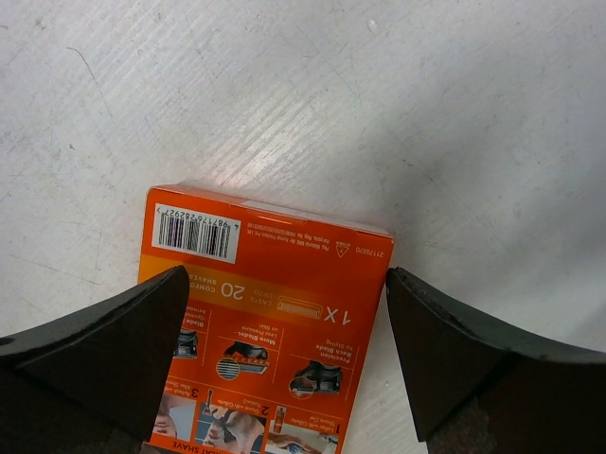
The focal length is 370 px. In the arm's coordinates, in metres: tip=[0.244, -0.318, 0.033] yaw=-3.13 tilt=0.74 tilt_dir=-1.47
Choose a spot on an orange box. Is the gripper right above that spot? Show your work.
Orange box: at (287, 281)
Going straight down, the gripper lands at: (288, 274)
Offset right in the picture ≈ 0.000 m
Offset up in the picture ≈ -0.002 m
Picture right, in the arm's axes = (cos(yaw), sin(yaw)) = (cos(-3.13), sin(-3.13)) = (-1.000, -0.012)
Picture up, in the arm's axes = (-sin(yaw), cos(yaw)) = (0.012, -1.000)
Move = offset right * picture right + offset up * picture up = 0.000 * (-1.000, -0.012) + (-0.002) * (0.012, -1.000) = (0.000, 0.002) m
Goal = tip + move = (0.244, -0.318) + (0.000, 0.002) = (0.244, -0.316) m
Length of the move = sqrt(0.000^2 + 0.002^2) = 0.002 m
Lined up (within 0.02 m)? 0.002 < 0.02, so yes
